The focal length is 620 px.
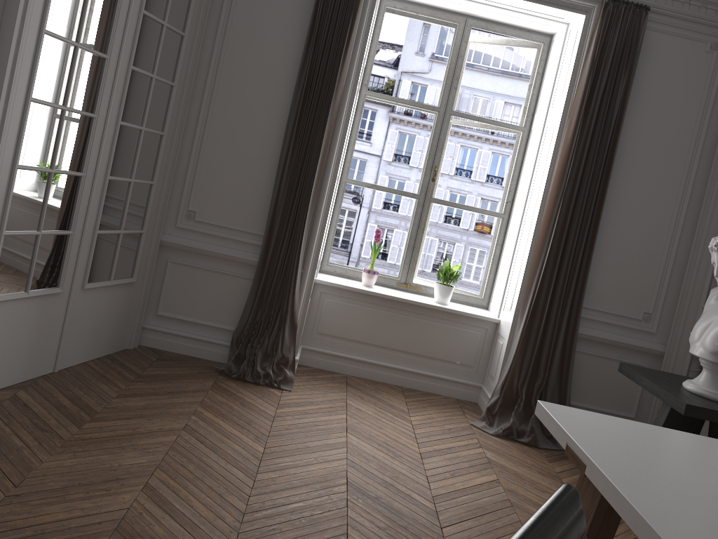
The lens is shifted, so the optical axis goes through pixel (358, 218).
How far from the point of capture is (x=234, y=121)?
14.5 feet

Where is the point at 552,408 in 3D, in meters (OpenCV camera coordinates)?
(0.77, 0.76, 2.47)

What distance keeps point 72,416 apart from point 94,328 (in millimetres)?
861

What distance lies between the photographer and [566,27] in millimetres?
4776

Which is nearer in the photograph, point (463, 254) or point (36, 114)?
point (36, 114)

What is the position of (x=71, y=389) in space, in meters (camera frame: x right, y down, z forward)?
(-1.59, 0.94, 3.43)

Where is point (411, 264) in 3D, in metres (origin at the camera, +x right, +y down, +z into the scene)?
(0.43, 0.38, 5.16)

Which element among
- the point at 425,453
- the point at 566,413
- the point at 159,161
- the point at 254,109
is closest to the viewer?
the point at 566,413

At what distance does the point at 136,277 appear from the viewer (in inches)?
165

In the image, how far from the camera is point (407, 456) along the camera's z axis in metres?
3.56

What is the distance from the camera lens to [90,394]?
11.2 feet

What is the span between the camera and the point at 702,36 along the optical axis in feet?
14.6

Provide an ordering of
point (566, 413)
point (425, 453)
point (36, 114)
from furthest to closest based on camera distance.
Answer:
point (425, 453), point (36, 114), point (566, 413)

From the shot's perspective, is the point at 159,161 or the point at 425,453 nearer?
the point at 425,453

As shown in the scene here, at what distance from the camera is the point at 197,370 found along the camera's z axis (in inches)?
165

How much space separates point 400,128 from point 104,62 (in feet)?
16.2

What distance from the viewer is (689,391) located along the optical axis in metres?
3.41

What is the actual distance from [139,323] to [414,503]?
7.68 ft

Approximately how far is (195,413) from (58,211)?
134 cm

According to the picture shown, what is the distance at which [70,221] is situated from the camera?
3.46 meters

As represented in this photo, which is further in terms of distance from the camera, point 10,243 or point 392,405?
point 392,405

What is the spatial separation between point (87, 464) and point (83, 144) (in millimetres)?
1682

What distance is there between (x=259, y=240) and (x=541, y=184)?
6.90ft
